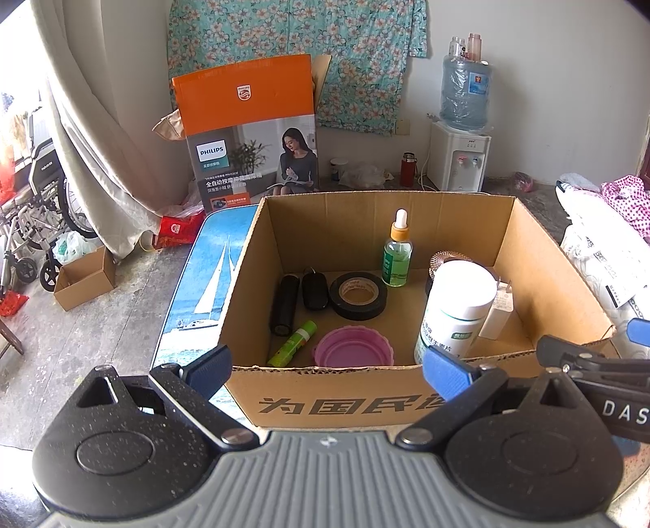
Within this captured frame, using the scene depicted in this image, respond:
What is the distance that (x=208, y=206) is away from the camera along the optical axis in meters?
1.06

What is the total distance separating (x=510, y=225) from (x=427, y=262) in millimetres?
125

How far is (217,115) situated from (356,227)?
768 millimetres

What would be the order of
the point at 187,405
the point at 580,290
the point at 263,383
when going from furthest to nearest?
the point at 580,290 > the point at 263,383 > the point at 187,405

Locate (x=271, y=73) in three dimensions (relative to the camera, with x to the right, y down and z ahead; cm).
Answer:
(-17.1, -63.3, 77.1)

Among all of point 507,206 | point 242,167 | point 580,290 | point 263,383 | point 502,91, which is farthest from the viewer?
point 502,91

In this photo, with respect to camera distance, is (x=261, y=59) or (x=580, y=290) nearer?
(x=580, y=290)

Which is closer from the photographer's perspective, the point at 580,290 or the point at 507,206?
the point at 580,290

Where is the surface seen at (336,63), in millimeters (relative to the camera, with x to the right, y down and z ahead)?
(50, -1112, 1289)

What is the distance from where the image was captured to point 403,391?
0.19m

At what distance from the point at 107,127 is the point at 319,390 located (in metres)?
1.26

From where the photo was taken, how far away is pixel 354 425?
236mm

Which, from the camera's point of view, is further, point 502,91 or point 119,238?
point 502,91

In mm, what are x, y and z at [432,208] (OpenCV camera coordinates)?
(125, -83, 340)

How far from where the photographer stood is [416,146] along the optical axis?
1609 mm

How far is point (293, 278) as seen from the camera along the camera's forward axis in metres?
0.37

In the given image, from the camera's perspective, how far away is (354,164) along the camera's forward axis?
1.65 metres

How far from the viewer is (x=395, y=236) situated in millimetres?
329

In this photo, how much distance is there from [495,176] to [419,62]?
89.0 cm

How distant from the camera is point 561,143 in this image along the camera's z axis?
1.49 m

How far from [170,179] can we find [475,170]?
1618 millimetres

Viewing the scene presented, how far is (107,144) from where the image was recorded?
0.86 meters

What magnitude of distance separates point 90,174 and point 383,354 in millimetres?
1337
